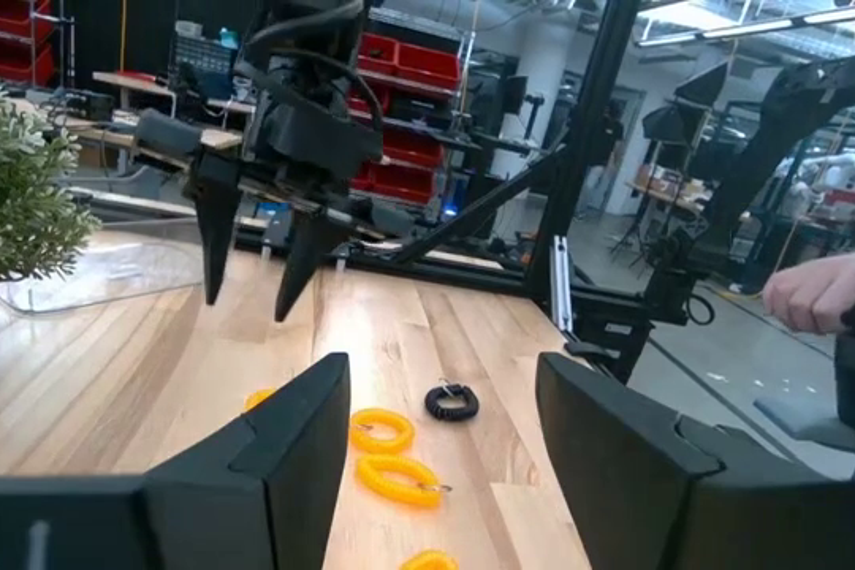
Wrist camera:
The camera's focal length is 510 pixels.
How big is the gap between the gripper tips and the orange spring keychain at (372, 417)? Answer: The gap is 325 millimeters.
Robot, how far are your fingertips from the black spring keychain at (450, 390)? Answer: Around 380 millimeters, I'd say.
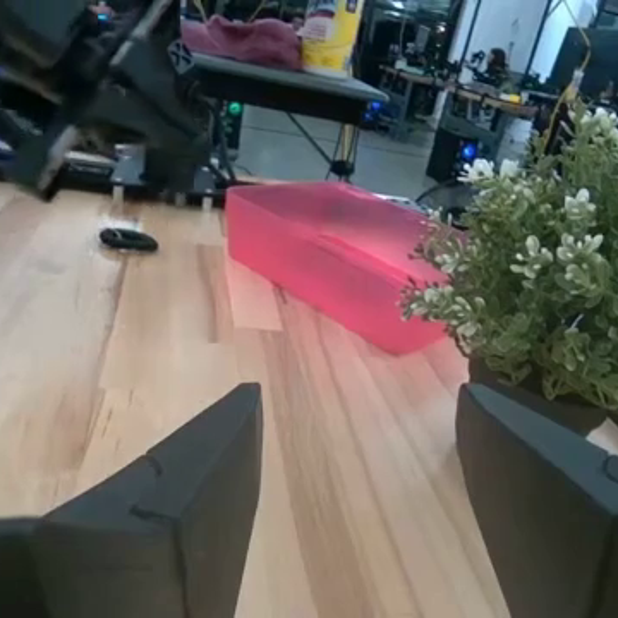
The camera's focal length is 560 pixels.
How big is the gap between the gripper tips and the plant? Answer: The gap is 173 millimeters.
